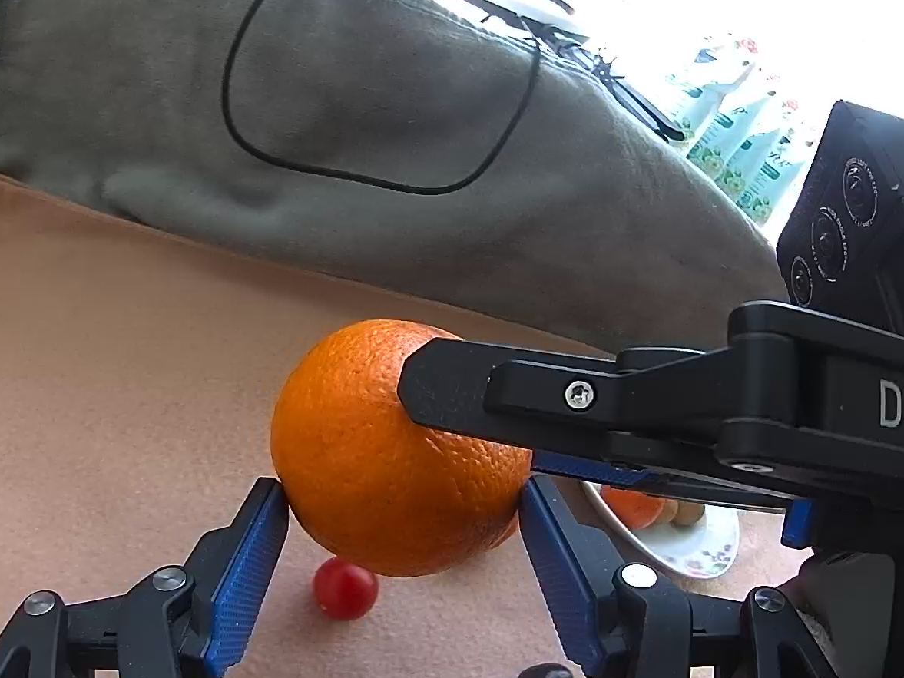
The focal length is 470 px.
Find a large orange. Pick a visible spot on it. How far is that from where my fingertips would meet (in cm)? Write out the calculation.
Where the fingertips would meet: pixel (404, 484), depth ≈ 13.1 cm
Large orange: pixel (402, 497), depth ≈ 9.8 cm
Ahead = object depth - fingertip depth = 9.8 - 13.1 = -3.3 cm
Right of the fingertips ≈ 0.0 cm
Down from the fingertips ≈ -0.6 cm
Straight-line distance = √(ahead² + right² + down²) = √((-3.3)² + 0.0² + (-0.6)²) = 3.4 cm
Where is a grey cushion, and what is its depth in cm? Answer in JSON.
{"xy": [590, 234], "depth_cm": 28.6}
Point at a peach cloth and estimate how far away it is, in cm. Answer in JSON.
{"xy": [39, 390], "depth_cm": 16.2}
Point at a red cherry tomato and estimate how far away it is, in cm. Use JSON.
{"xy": [346, 591], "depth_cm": 15.5}
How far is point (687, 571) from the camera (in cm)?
21.3
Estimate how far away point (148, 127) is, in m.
0.221
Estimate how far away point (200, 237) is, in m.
0.258
